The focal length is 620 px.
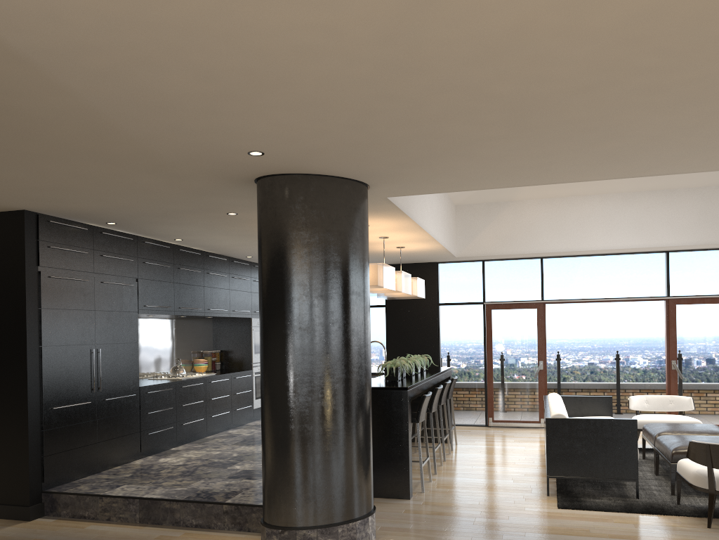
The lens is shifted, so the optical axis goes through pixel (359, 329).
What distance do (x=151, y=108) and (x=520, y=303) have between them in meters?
7.81

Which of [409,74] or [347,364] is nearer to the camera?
[409,74]

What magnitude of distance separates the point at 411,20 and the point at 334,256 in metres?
2.35

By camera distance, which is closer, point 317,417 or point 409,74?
point 409,74

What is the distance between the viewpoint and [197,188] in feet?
15.7

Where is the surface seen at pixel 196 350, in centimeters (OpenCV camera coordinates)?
(-248, 32, 942)

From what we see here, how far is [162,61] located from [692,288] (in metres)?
8.99

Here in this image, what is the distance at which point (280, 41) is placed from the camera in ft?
7.87

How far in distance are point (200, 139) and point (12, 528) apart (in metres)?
3.80

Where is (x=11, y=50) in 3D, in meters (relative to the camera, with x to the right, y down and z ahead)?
(-1.37, -1.09, 2.43)

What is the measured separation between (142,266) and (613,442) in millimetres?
5294

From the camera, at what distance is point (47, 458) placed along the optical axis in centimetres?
563

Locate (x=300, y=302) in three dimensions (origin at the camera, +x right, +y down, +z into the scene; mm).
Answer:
(-418, -190, 4414)

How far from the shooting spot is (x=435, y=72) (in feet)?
8.93

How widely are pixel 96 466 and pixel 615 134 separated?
217 inches

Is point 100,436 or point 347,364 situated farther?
point 100,436

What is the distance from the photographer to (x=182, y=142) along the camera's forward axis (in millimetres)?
3640

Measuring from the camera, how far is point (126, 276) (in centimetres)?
677

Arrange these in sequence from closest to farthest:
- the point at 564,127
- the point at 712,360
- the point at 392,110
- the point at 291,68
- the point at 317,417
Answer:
the point at 291,68 < the point at 392,110 < the point at 564,127 < the point at 317,417 < the point at 712,360

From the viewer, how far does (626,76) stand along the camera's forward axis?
2.80 m

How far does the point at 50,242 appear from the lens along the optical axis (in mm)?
5709

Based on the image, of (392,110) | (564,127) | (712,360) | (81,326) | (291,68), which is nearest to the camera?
(291,68)

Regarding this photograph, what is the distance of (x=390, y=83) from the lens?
2.83 meters
